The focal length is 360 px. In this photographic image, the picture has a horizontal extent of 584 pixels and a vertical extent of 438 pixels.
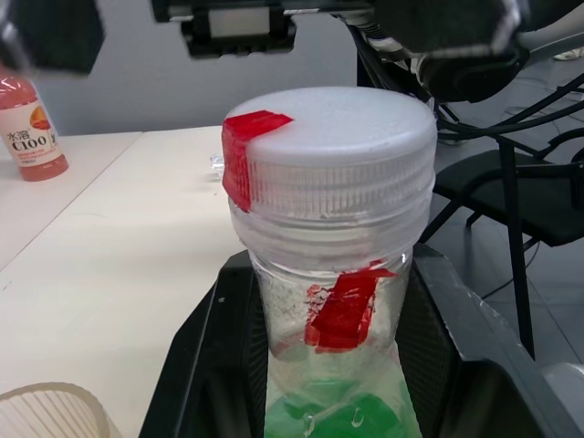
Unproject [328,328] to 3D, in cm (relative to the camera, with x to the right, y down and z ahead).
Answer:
(0.7, 2.1, 6.8)

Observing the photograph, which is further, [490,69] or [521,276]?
[521,276]

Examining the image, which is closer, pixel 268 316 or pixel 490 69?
pixel 268 316

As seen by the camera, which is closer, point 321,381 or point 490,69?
point 321,381

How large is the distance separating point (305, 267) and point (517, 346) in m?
0.036

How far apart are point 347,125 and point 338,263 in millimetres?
23

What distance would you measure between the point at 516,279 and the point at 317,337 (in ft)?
3.127

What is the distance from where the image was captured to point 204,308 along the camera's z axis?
0.065 m

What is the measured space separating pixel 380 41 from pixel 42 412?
0.279m

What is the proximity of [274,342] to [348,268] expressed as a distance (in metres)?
0.027

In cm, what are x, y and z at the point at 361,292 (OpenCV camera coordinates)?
(1.3, 1.3, 6.5)

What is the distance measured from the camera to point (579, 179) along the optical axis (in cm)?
86.6

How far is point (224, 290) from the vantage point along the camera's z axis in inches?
2.65

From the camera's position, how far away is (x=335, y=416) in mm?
88

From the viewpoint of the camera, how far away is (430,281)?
0.066 m

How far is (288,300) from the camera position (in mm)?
68

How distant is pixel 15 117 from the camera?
1.550 feet

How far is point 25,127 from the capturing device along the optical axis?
0.480 m

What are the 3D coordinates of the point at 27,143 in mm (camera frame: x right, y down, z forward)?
(-358, -104, 485)

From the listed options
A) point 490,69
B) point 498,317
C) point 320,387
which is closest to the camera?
point 498,317

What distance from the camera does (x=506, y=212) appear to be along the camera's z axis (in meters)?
0.814

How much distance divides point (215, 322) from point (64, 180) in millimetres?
544

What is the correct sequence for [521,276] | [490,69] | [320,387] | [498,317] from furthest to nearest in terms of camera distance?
[521,276] > [490,69] > [320,387] > [498,317]
